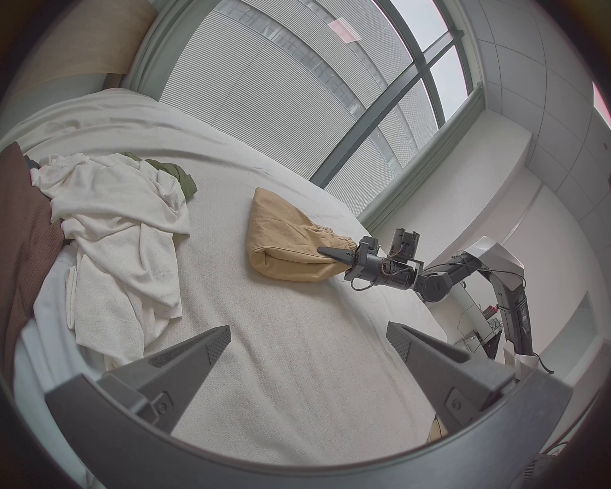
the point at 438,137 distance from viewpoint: 129.5 centimeters
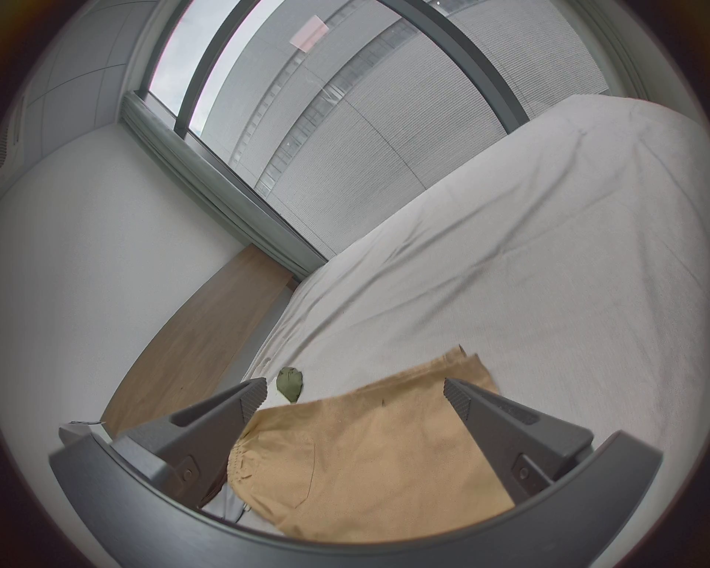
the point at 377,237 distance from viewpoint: 80.9 centimeters
